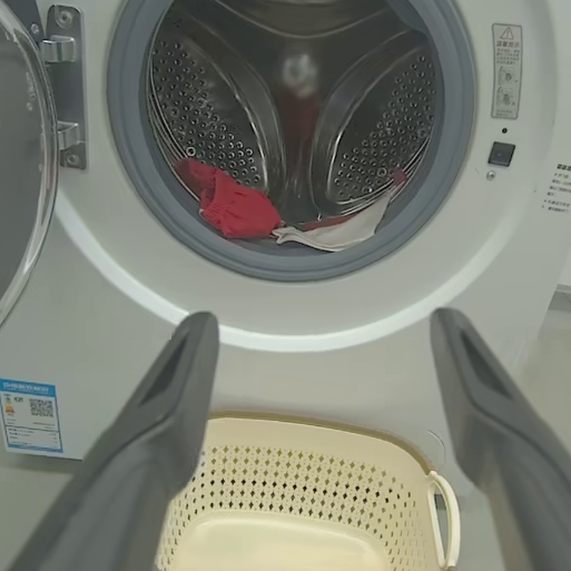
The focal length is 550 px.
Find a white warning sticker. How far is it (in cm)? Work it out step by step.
Pixel: (504, 31)
Edges: (506, 119), (507, 25)
Span in pixels = sqrt((507 - 506)**2 + (119 - 25)**2) = 94 px
Actual span ~ 7.6 cm
Distance = focal length * actual span / span in pixels = 550 * 7.6 / 94 = 44.5 cm
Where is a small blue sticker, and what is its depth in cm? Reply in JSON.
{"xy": [25, 399], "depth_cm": 58.8}
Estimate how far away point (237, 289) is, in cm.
54.7
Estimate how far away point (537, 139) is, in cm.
47.7
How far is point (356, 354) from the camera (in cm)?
56.2
